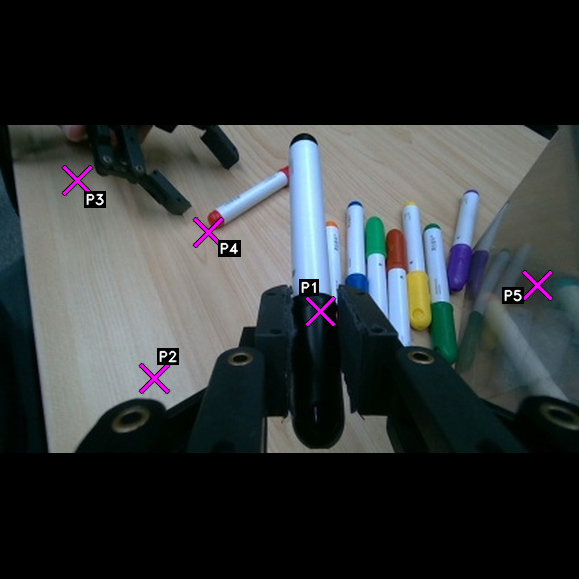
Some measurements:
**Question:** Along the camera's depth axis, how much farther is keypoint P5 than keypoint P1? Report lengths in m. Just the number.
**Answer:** 0.049

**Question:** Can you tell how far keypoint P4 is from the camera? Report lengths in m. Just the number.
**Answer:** 0.264

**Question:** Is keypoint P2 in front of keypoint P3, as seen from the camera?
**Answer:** yes

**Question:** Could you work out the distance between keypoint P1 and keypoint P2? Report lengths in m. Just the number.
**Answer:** 0.147

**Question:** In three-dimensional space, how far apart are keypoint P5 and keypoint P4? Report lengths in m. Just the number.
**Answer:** 0.233

